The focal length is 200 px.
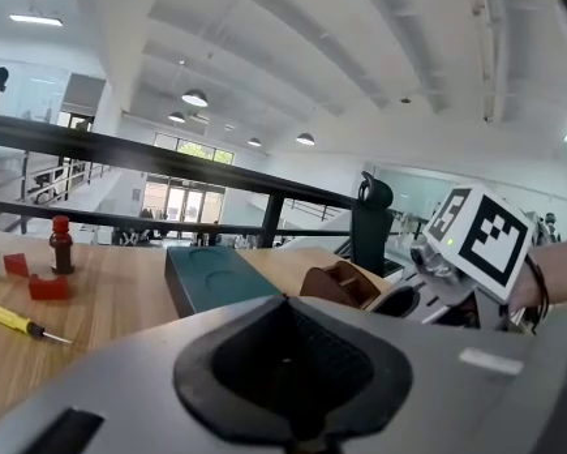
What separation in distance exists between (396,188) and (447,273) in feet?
20.06

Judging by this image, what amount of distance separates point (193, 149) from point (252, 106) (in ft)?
7.88

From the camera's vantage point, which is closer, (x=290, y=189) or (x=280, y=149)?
(x=290, y=189)

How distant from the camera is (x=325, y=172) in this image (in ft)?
19.28

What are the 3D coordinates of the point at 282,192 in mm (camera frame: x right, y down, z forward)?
(-5, -148, 833)

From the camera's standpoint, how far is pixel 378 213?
1.02 meters

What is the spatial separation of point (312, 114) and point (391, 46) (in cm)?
369.2

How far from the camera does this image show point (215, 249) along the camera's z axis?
425 millimetres

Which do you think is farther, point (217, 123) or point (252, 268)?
point (217, 123)

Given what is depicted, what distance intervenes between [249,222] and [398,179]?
5173 millimetres

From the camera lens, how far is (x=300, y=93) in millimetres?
4359

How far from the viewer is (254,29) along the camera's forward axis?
8.296ft

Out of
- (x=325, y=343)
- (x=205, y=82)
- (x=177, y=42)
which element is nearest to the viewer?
(x=325, y=343)

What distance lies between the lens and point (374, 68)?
9.770 ft

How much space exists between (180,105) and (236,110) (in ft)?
6.10

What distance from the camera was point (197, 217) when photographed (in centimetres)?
693.4

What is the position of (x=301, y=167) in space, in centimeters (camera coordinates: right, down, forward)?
(62.8, -200.3, 641.0)

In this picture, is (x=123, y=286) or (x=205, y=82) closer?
(x=123, y=286)

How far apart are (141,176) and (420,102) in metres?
8.45

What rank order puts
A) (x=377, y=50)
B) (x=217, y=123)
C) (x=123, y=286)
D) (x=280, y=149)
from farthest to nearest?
(x=280, y=149)
(x=217, y=123)
(x=377, y=50)
(x=123, y=286)

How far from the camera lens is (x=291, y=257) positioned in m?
0.71

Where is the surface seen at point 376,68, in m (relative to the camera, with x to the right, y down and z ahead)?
(1.909, -3.111, 2.965)

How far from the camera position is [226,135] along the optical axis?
5.94 meters
